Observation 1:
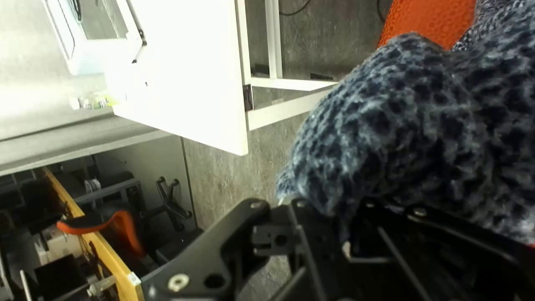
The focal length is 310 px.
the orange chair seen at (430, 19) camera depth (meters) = 0.7
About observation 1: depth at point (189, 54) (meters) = 0.9
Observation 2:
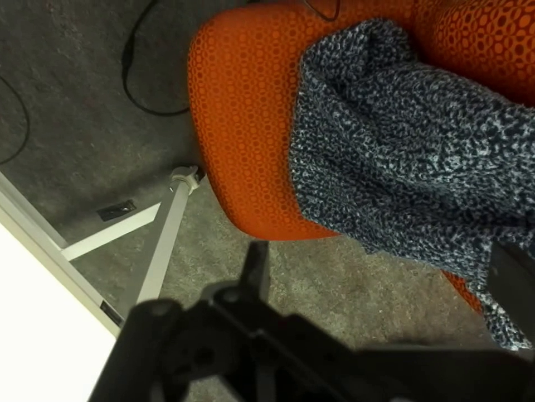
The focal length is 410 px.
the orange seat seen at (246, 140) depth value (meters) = 0.9
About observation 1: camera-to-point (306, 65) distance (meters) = 1.7
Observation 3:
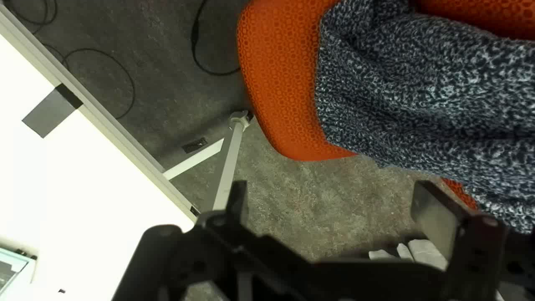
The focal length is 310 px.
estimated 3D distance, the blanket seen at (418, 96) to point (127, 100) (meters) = 1.4
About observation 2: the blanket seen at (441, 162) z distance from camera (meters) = 0.5
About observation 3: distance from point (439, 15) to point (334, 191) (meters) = 1.3
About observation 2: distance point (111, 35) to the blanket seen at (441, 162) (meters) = 1.2
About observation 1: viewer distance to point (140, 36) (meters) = 1.0
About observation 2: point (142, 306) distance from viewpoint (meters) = 0.1
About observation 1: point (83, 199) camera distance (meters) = 3.9
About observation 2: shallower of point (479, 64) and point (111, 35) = point (479, 64)
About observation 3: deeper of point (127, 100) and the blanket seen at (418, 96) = point (127, 100)
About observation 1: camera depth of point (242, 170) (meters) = 2.5
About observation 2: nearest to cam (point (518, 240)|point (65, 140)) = point (518, 240)
